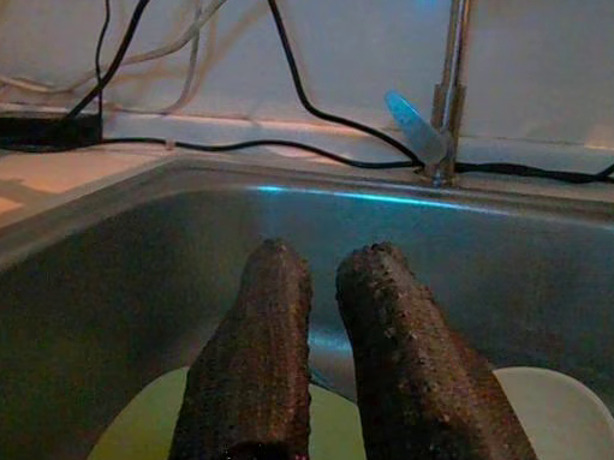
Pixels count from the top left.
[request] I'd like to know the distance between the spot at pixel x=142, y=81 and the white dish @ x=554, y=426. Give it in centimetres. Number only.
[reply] 50.5
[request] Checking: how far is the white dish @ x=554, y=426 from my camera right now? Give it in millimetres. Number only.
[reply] 287
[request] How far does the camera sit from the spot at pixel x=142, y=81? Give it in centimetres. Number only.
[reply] 54.0
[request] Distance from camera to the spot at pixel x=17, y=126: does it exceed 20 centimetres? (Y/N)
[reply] Y
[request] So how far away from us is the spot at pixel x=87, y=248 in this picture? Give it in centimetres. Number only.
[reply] 33.5
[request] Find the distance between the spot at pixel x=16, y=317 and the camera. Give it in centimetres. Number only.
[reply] 27.8
